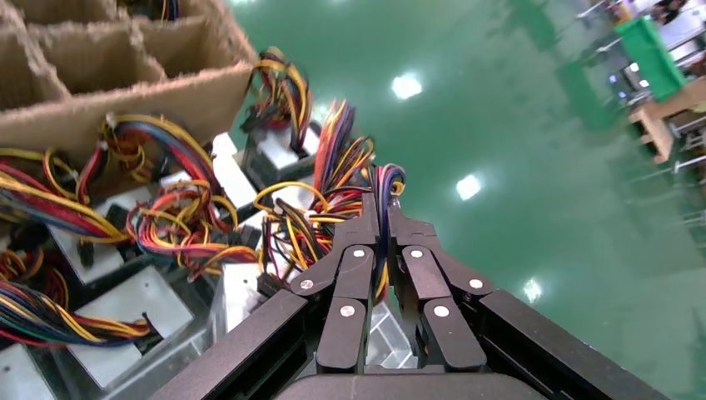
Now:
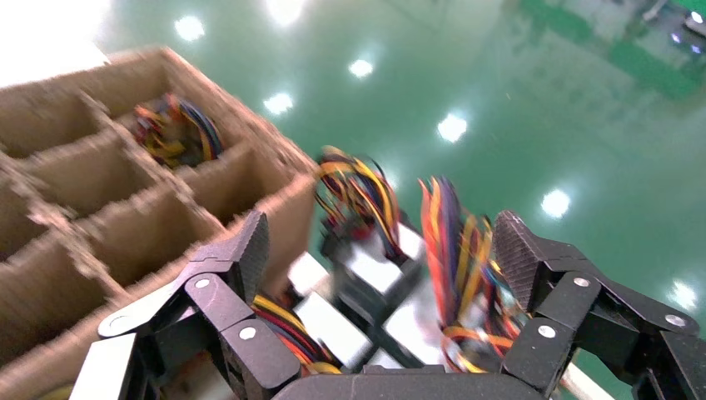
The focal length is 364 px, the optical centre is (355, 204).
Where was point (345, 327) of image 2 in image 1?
[243, 184]
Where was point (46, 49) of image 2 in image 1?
out of view
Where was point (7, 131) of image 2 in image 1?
out of view
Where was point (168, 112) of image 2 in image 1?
out of view
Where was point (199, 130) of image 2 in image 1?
out of view
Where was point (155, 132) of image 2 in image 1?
out of view
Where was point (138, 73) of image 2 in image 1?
out of view
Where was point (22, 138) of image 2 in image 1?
out of view
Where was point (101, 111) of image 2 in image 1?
out of view
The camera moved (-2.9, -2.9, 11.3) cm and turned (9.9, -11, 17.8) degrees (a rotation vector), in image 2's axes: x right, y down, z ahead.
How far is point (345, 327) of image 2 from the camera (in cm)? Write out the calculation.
In image 1: (243, 184)
Lens distortion: small
With the camera's turn undone = (243, 184) rotated by (-9.9, 11, -17.8) degrees = (323, 270)
Shift in y = 270 - 327 = -57 px
Pixels from centre = 270 - 204 = 66 px
Depth = (focal length * move down - pixels from centre * move ahead) / shift = (364 * (-2.9) - 66 * 11.3) / (-57) = (-1055.6 - 745.8) / (-57) = -1801.4 / (-57) = 31.6 cm
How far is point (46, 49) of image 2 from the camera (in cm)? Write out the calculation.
In image 1: out of view, so can't triangulate
Depth ≈ 67.9 cm
